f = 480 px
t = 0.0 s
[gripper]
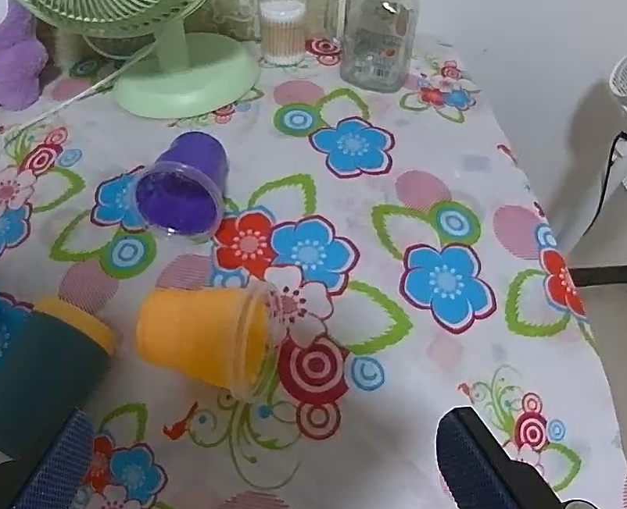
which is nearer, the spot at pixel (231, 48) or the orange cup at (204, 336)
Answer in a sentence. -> Of the orange cup at (204, 336) and the spot at pixel (231, 48), the one nearer the lens is the orange cup at (204, 336).
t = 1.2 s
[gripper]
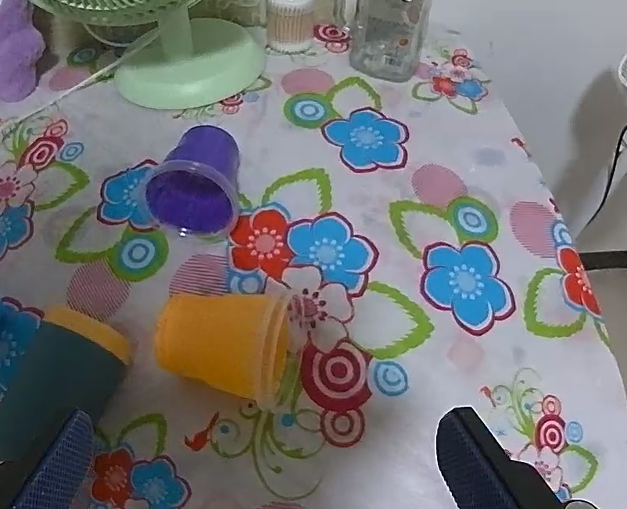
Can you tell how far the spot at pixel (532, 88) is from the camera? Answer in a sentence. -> Seen from the camera, the spot at pixel (532, 88) lies at a depth of 71.8cm.
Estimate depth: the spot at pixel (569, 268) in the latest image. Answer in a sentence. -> The spot at pixel (569, 268) in the latest image is at a depth of 38.9cm.
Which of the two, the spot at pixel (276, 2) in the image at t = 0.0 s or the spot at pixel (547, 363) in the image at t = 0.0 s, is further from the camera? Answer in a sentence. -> Checking the spot at pixel (276, 2) in the image at t = 0.0 s against the spot at pixel (547, 363) in the image at t = 0.0 s, the farther from the camera turns out to be the spot at pixel (276, 2) in the image at t = 0.0 s.
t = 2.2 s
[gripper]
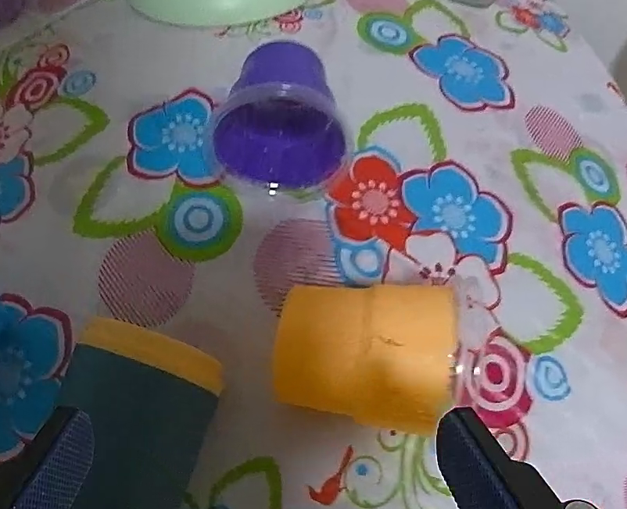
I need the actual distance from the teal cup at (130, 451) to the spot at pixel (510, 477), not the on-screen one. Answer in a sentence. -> From the teal cup at (130, 451) to the spot at pixel (510, 477) it is 13.7cm.
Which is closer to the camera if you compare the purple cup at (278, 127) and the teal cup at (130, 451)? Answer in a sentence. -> Between the purple cup at (278, 127) and the teal cup at (130, 451), the one closer to the camera is the teal cup.
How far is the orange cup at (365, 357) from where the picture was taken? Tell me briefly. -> The camera depth at the orange cup at (365, 357) is 18.1cm.
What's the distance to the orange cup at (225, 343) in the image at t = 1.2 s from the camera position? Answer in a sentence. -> The photo places the orange cup at (225, 343) in the image at t = 1.2 s at a depth of 26.9cm.
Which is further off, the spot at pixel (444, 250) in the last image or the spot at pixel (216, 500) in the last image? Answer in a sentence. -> Comparing the spot at pixel (216, 500) in the last image and the spot at pixel (444, 250) in the last image, the more distant object is the spot at pixel (444, 250) in the last image.
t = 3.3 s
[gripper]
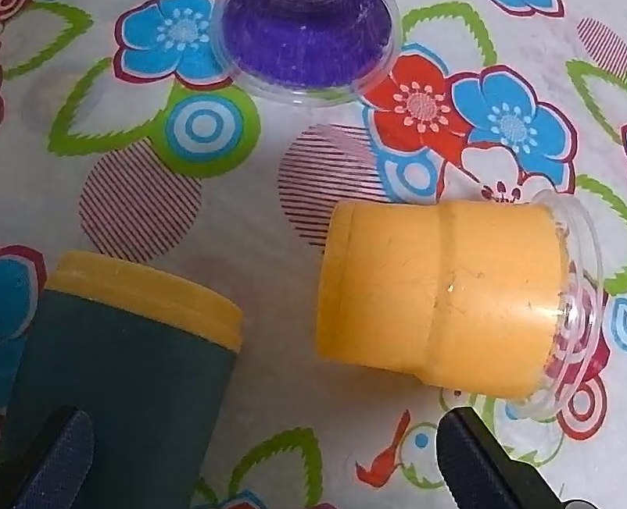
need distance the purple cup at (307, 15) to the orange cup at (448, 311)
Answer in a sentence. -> The direct distance between the purple cup at (307, 15) and the orange cup at (448, 311) works out to 17.6cm.
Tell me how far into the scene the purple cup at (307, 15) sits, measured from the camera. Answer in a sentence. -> From where the picture was taken, the purple cup at (307, 15) is about 22.9cm away.
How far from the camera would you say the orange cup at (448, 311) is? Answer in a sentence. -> The camera sees the orange cup at (448, 311) at a depth of 13.0cm.
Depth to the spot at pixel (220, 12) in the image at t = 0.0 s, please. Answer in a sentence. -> The spot at pixel (220, 12) in the image at t = 0.0 s lies at roughly 57.6cm from the camera.
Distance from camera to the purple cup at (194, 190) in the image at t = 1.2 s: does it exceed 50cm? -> Nope.
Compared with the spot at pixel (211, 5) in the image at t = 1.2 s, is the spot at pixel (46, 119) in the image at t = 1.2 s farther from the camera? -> Nope.
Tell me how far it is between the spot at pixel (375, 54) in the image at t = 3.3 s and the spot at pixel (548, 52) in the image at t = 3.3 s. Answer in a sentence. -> The spot at pixel (548, 52) in the image at t = 3.3 s lies at a distance from the spot at pixel (375, 54) in the image at t = 3.3 s of about 13.0cm.
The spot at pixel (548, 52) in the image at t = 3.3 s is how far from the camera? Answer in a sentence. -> The spot at pixel (548, 52) in the image at t = 3.3 s appears at a camera distance of 25.0cm.
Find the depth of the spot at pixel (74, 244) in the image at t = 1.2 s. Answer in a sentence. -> The spot at pixel (74, 244) in the image at t = 1.2 s is at a depth of 37.5cm.
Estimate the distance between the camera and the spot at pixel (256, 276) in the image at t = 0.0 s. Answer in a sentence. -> The depth of the spot at pixel (256, 276) in the image at t = 0.0 s is 37.4cm.
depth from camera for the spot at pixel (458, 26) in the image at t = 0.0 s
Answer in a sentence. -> The estimated depth of the spot at pixel (458, 26) in the image at t = 0.0 s from the camera is 62.4cm.
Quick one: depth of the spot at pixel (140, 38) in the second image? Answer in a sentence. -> The range from the camera to the spot at pixel (140, 38) in the second image is 52.3cm.
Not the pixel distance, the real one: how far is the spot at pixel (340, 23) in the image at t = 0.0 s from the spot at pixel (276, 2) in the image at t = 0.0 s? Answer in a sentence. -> Measured point to point, the spot at pixel (340, 23) in the image at t = 0.0 s and the spot at pixel (276, 2) in the image at t = 0.0 s are 11.2cm apart.
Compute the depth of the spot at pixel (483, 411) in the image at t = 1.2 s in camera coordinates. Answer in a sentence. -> The distance from the camera to the spot at pixel (483, 411) in the image at t = 1.2 s comes out to 31.5cm.
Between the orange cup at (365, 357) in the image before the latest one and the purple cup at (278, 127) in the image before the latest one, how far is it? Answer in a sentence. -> The Euclidean distance from the purple cup at (278, 127) in the image before the latest one to the orange cup at (365, 357) in the image before the latest one measures 17.1cm.
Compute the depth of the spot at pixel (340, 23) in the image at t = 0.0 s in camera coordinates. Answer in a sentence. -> The range from the camera to the spot at pixel (340, 23) in the image at t = 0.0 s is 60.3cm.
